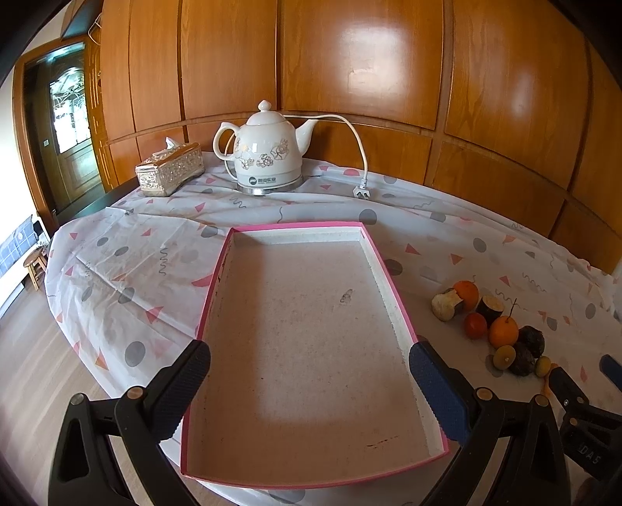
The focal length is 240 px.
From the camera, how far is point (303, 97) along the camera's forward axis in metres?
0.453

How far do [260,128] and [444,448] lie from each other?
0.525 meters

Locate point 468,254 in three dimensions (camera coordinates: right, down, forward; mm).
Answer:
(269, -28, 338)

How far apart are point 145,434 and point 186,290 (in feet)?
0.803

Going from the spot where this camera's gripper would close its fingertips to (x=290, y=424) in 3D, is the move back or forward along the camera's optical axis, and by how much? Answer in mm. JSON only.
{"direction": "forward", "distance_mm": 27}

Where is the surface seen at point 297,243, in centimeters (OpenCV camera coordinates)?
(-1.5, -3.9, 33.0)

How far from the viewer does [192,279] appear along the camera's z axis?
0.280 m

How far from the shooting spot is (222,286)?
0.842ft

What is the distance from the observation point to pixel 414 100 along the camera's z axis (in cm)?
36.4

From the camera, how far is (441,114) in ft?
1.180

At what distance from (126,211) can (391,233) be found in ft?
1.912

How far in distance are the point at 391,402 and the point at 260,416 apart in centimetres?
10.8

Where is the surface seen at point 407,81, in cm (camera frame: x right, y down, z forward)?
(20.3, -38.9, 34.1)

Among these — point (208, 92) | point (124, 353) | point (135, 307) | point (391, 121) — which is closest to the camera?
point (124, 353)

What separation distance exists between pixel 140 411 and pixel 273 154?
1.478ft

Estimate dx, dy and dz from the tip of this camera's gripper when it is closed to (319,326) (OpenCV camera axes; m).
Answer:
(0.010, 0.019, 0.098)

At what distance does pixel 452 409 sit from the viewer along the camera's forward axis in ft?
0.200

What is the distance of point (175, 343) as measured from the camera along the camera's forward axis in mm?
207

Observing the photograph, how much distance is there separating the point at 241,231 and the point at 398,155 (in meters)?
0.382

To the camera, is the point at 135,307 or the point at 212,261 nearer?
the point at 135,307

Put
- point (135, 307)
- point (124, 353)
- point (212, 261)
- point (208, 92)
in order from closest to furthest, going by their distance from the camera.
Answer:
1. point (124, 353)
2. point (135, 307)
3. point (212, 261)
4. point (208, 92)

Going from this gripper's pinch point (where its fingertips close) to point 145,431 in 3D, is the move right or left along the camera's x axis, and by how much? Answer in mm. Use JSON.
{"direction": "left", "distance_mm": 46}

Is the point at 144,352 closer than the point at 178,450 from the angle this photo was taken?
No

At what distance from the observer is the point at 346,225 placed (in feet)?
1.057

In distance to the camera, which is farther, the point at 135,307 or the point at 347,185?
the point at 347,185

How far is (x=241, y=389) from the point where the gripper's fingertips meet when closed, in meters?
0.097

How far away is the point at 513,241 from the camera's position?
1.078ft
